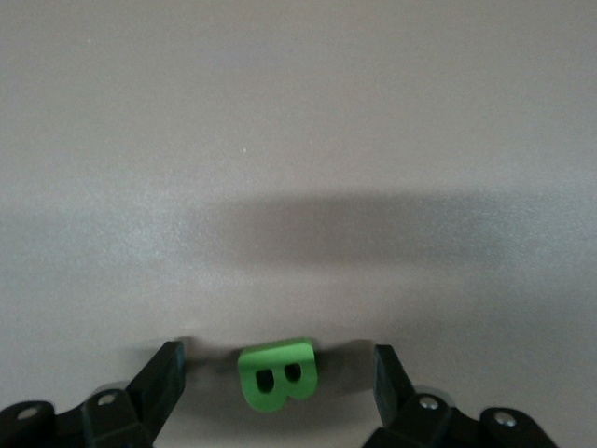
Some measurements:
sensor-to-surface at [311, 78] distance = 15.6 centimetres.
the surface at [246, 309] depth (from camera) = 15.4 centimetres.
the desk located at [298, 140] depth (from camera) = 15.5 centimetres.
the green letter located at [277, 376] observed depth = 14.5 centimetres.
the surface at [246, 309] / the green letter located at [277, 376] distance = 3.0 centimetres.
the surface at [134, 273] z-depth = 15.3 centimetres.
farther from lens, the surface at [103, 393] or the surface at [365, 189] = The surface at [365, 189].
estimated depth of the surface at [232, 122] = 15.5 centimetres.
